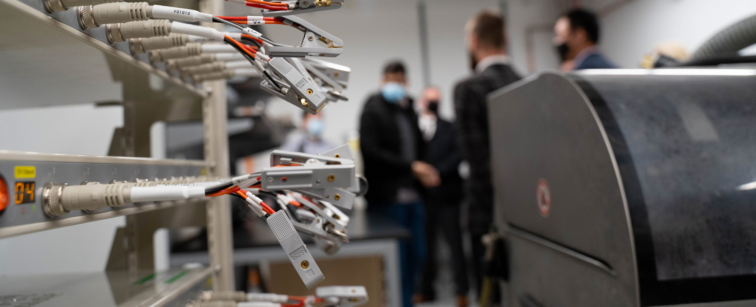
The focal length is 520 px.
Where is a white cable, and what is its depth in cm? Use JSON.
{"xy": [165, 193], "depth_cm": 40.4}
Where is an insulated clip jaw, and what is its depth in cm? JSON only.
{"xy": [306, 172], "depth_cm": 38.5}
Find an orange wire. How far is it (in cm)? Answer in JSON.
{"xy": [266, 22], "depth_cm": 42.0}
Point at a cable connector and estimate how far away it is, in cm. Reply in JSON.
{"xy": [110, 195], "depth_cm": 39.7}
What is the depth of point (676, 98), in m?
0.549
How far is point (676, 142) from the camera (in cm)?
51.2
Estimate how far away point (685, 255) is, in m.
0.479
